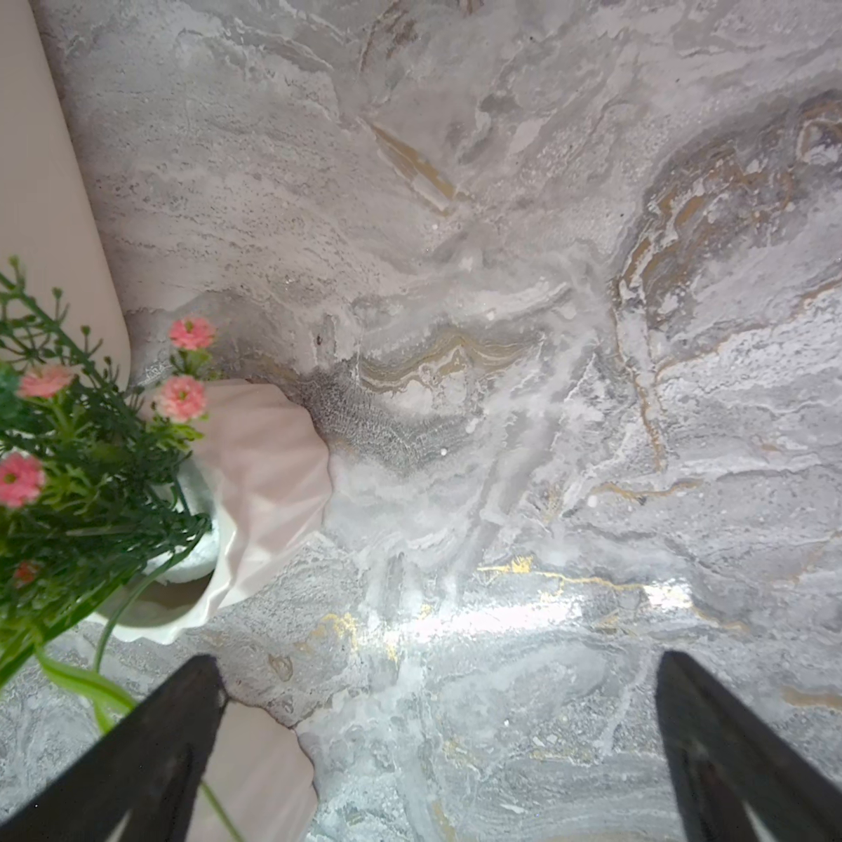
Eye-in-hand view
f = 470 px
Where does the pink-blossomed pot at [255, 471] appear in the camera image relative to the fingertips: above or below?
above
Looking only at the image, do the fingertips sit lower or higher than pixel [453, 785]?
higher
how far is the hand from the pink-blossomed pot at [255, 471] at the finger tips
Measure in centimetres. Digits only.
11.1
